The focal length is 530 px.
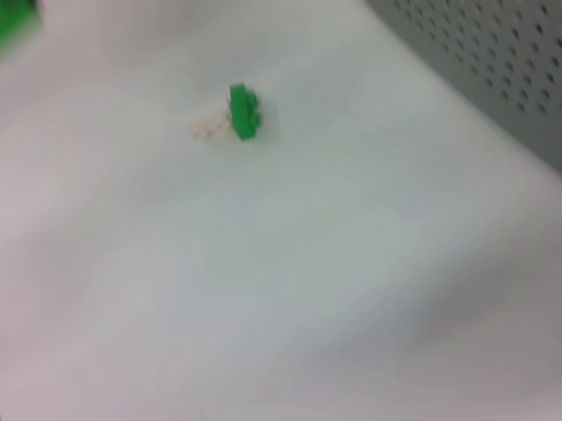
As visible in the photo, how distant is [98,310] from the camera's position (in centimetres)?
30.7

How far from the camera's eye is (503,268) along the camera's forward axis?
253 mm

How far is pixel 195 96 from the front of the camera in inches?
13.89

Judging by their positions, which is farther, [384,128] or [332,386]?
[384,128]

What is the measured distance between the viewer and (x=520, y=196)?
265 mm

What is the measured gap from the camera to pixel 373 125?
1.001 feet

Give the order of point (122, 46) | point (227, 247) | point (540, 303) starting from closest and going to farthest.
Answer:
point (540, 303), point (227, 247), point (122, 46)

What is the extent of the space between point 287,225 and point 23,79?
0.255 meters

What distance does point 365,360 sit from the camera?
25.4 cm

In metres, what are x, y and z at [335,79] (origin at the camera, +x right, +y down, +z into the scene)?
(0.030, -0.082, 0.326)

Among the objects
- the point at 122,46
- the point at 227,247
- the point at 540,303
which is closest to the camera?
the point at 540,303

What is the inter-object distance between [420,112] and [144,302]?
188 millimetres

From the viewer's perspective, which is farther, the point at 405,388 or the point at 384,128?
the point at 384,128

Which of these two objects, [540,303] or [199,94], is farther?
[199,94]

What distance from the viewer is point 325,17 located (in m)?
0.348

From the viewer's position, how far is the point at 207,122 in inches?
13.08

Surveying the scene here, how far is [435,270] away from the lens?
26.2 cm

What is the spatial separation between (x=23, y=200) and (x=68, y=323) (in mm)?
101

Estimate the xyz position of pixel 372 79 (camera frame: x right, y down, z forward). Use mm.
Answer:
(52, -80, 319)

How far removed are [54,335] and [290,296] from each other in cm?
14.2

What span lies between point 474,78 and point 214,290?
0.172m

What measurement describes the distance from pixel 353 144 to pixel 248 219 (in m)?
0.074

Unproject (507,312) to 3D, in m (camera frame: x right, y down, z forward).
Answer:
(0.101, 0.045, 0.245)
